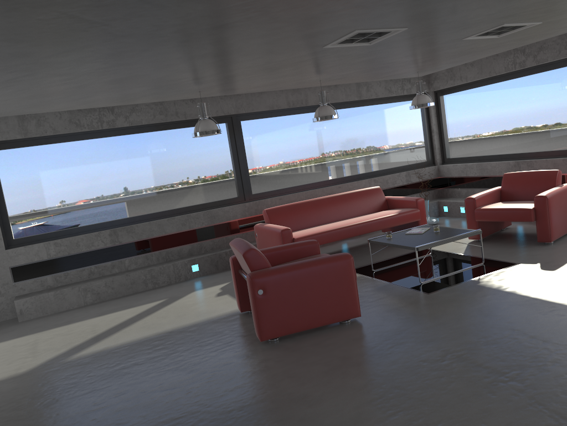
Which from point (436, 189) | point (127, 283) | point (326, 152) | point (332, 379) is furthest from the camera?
point (436, 189)

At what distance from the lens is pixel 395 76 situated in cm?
799

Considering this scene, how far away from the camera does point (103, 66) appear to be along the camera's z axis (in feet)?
13.4

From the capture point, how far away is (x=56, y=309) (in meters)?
6.85

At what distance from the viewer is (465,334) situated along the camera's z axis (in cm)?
410

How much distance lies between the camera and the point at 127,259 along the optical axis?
24.7 ft

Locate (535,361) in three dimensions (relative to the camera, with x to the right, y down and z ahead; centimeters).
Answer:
(178, 105, 347)

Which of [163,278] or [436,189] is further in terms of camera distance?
[436,189]

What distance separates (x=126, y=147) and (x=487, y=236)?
5.68m

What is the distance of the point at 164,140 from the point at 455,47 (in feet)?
14.7

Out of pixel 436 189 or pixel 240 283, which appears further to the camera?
pixel 436 189

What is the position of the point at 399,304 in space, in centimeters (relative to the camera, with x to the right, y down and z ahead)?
(119, 94, 505)

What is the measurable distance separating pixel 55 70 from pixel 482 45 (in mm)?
4913

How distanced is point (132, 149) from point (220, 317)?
342 cm

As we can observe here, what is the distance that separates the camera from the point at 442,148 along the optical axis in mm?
10054

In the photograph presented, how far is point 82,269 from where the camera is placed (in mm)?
7267

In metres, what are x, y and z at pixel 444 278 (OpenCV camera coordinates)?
(1.87, 0.76, 5.72)

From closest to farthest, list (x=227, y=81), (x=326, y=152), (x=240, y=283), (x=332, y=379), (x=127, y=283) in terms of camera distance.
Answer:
(x=332, y=379)
(x=240, y=283)
(x=227, y=81)
(x=127, y=283)
(x=326, y=152)

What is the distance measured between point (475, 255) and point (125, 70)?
481 cm

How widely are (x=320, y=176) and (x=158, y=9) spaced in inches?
253

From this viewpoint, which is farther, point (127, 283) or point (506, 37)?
point (127, 283)

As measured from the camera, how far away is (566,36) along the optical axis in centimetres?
722

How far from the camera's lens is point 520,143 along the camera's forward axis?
8.46m
